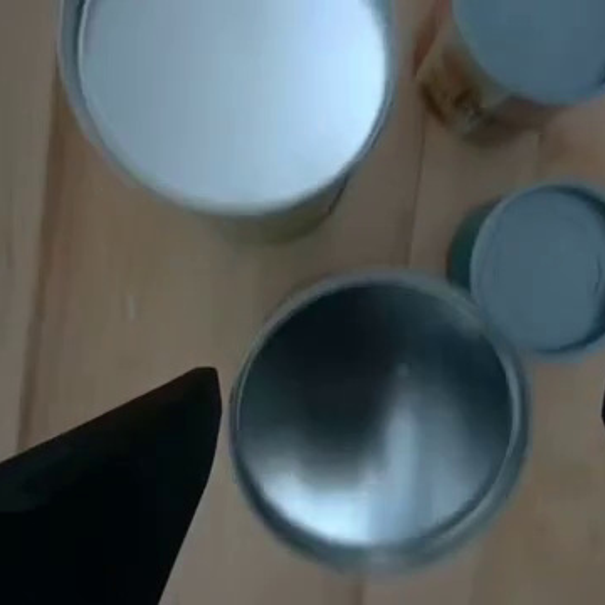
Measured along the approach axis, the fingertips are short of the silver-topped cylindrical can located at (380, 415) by 0.9 centimeters.
